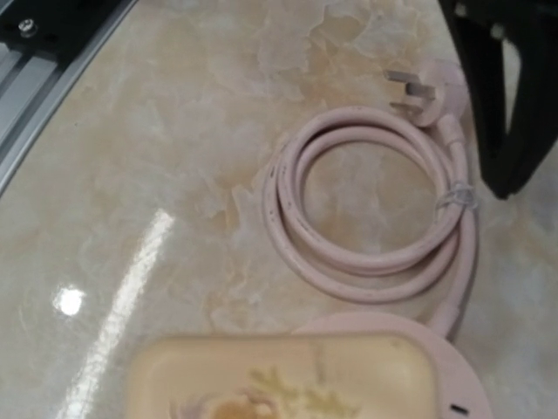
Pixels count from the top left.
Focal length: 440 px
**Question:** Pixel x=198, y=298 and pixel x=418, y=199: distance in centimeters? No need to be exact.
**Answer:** Somewhere around 12 cm.

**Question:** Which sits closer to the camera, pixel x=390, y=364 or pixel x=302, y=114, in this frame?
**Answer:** The closer one is pixel x=390, y=364.

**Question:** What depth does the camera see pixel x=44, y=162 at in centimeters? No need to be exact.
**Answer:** It's roughly 22 cm from the lens.

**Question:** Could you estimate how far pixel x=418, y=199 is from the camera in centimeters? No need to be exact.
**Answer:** That's 22 cm.

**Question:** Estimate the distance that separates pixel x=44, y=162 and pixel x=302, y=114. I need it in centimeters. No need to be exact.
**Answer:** Approximately 14 cm.

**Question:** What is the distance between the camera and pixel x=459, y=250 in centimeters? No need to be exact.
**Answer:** About 20 cm from the camera.

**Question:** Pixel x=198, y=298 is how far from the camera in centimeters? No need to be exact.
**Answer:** Estimated at 20 cm.

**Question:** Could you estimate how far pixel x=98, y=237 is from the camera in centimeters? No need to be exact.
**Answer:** Estimated at 21 cm.

